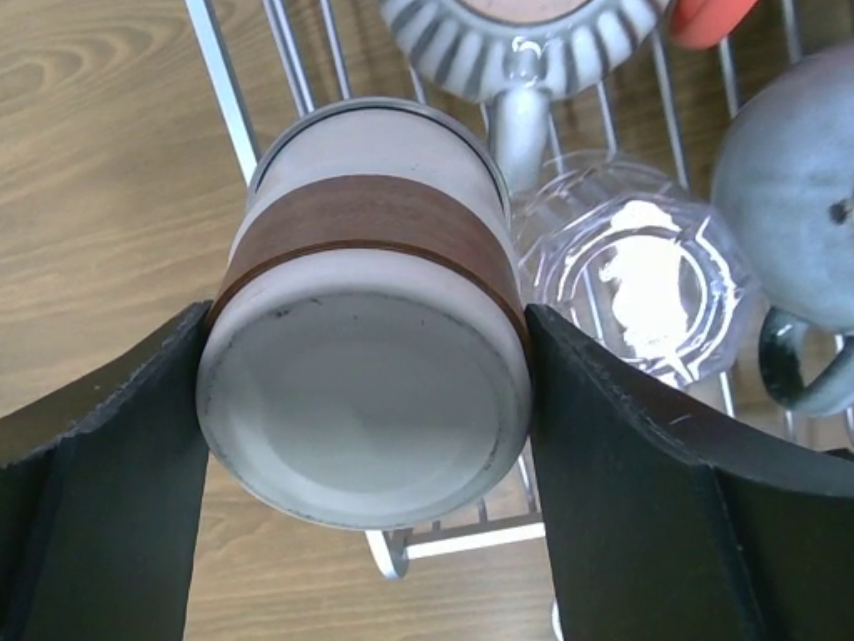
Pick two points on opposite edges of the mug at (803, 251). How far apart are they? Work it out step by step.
True size: about 11.6 cm
Edge pixels: (803, 62), (803, 413)
Size in the image = 413 - 62 = 351 px
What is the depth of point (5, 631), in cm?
6.6
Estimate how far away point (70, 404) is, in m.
0.092
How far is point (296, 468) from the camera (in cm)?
12.8
